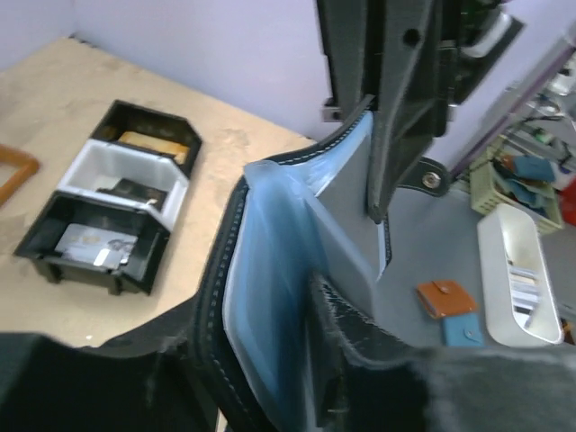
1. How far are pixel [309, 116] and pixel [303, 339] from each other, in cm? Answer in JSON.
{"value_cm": 85.1}
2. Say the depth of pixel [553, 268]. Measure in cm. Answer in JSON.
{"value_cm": 89.8}
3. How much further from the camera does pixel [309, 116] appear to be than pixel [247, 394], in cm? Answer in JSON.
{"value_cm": 82.5}
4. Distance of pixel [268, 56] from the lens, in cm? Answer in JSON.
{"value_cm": 81.8}
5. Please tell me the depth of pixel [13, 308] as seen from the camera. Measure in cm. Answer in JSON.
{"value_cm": 49.6}
